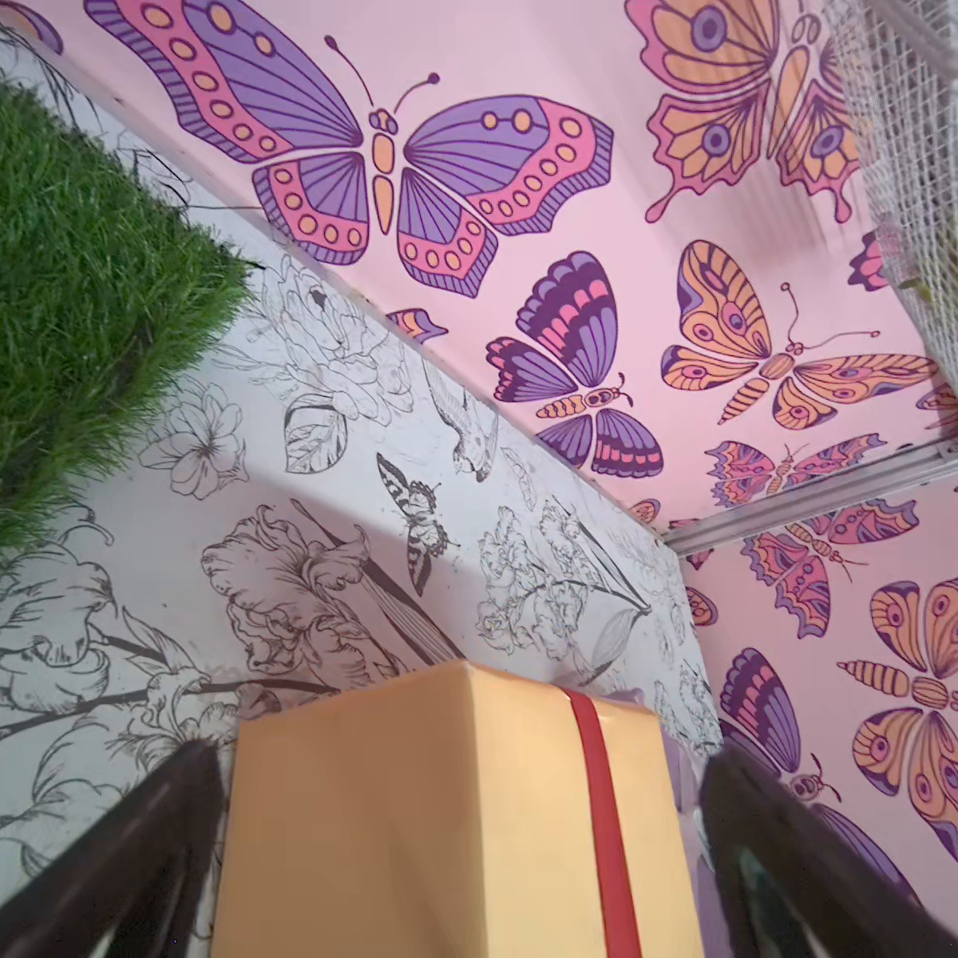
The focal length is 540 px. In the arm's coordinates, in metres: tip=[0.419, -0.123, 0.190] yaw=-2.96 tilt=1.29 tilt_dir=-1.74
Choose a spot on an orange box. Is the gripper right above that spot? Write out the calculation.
Orange box: pixel (408, 840)
Spot straight below the gripper: (75, 843)
Error right in the image ≈ 0.059 m
Error up in the image ≈ -0.002 m
Image right, in the arm's axes = (cos(yaw), sin(yaw)) = (cos(-2.96), sin(-2.96)) = (-0.984, -0.181)
Image up, in the arm's axes = (-sin(yaw), cos(yaw)) = (0.181, -0.984)
Move = error right · image right + error up · image up = 0.059 · (-0.984, -0.181) + (-0.002) · (0.181, -0.984) = (-0.058, -0.009) m
Goal = tip + move = (0.419, -0.123) + (-0.058, -0.009) = (0.361, -0.132) m
Length of the move = √((-0.058)² + (-0.009)²) = 0.059 m
Lined up (within 0.02 m)? 0.059 ≥ 0.02, so no
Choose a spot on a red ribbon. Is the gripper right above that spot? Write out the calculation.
Red ribbon: pixel (615, 869)
Spot straight below the gripper: (75, 843)
Error right in the image ≈ 0.132 m
Error up in the image ≈ -0.007 m
Image right, in the arm's axes = (cos(yaw), sin(yaw)) = (cos(-2.96), sin(-2.96)) = (-0.984, -0.181)
Image up, in the arm's axes = (-sin(yaw), cos(yaw)) = (0.181, -0.984)
Move = error right · image right + error up · image up = 0.132 · (-0.984, -0.181) + (-0.007) · (0.181, -0.984) = (-0.131, -0.017) m
Goal = tip + move = (0.419, -0.123) + (-0.131, -0.017) = (0.288, -0.140) m
Length of the move = √((-0.131)² + (-0.017)²) = 0.132 m
Lined up (within 0.02 m)? 0.132 ≥ 0.02, so no
